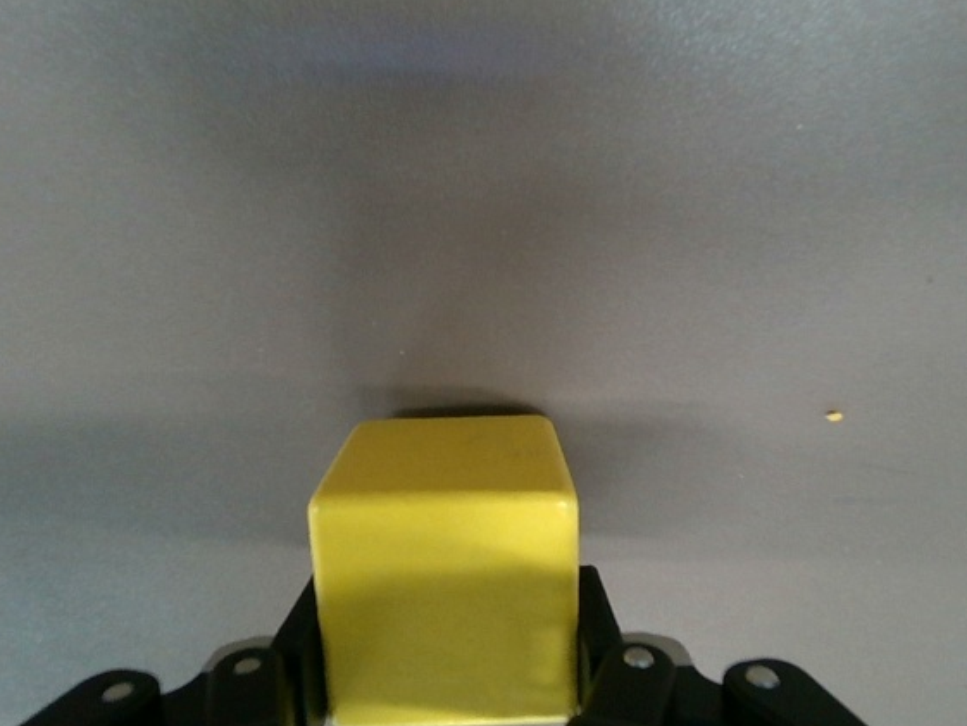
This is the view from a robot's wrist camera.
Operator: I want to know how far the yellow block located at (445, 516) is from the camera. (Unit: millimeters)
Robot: Looks like 124 mm.
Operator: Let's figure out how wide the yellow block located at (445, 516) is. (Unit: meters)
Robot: Looks like 0.049 m.
